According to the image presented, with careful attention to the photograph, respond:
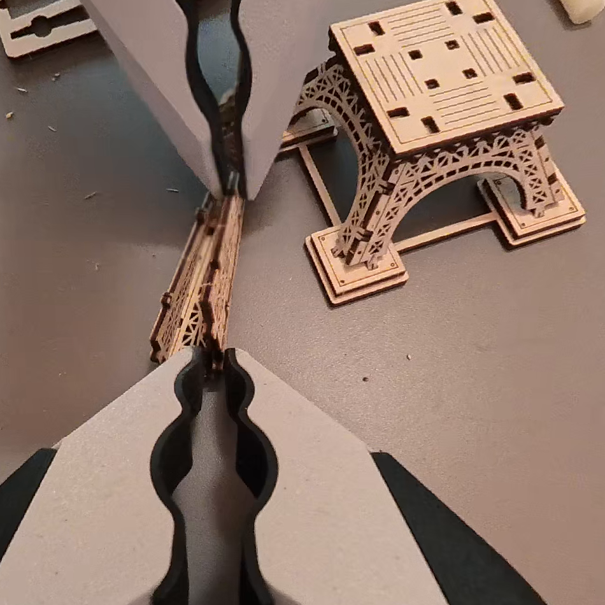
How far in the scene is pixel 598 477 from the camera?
151 mm

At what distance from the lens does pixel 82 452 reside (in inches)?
3.32

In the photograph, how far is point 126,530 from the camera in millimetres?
70

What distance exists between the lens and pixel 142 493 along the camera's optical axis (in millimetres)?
77

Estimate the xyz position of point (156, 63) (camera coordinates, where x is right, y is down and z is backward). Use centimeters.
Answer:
(-3.8, -5.7, -13.5)

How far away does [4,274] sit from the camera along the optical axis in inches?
6.37

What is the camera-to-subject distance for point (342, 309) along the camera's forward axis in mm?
168

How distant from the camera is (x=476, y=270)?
17.8 cm

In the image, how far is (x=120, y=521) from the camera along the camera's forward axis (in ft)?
0.23

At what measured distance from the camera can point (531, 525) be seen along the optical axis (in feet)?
0.47

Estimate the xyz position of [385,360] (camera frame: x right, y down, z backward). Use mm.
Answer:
(23, 20, -161)

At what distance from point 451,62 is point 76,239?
12.2cm

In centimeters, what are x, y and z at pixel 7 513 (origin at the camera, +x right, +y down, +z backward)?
(-4.6, 3.3, -6.9)
